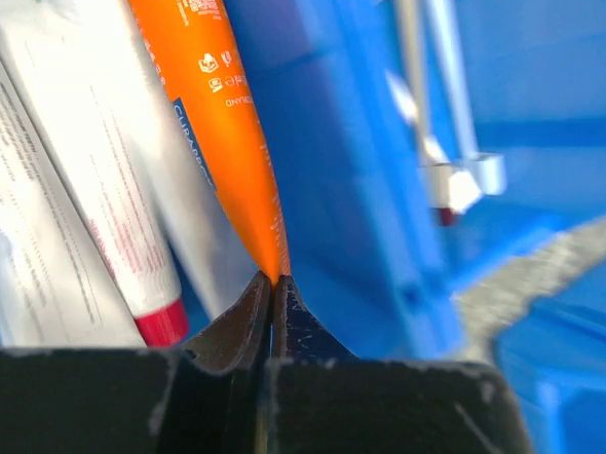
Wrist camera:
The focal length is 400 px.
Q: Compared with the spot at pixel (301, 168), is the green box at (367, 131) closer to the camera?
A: I don't see the green box anywhere in the frame.
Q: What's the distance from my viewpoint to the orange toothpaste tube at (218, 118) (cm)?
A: 12.4 cm.
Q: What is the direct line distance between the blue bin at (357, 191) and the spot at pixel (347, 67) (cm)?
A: 3.6 cm.
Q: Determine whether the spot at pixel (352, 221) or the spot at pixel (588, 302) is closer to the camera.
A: The spot at pixel (352, 221).
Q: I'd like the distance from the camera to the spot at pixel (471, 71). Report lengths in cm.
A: 25.0 cm.
